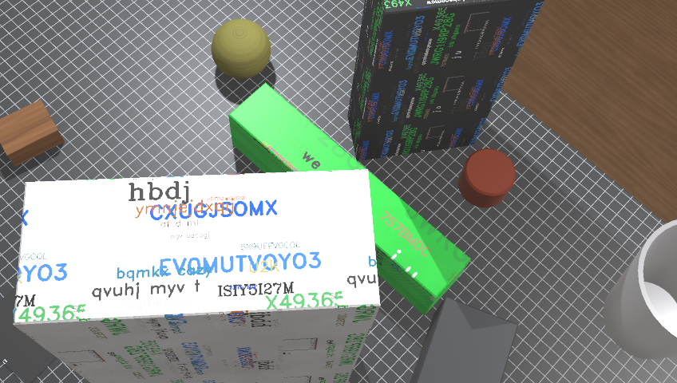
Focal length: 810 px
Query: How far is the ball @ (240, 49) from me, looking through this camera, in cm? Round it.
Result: 57
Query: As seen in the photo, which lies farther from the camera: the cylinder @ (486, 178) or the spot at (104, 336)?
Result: cylinder @ (486, 178)
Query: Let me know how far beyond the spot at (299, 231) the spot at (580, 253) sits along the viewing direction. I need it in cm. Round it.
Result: 22
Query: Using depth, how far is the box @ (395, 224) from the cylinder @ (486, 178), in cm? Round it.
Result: 8
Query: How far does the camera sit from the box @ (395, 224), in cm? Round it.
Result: 51
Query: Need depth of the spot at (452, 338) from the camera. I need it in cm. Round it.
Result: 49
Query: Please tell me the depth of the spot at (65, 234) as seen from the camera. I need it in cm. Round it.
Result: 34
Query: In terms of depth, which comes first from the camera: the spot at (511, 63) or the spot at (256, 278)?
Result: spot at (256, 278)
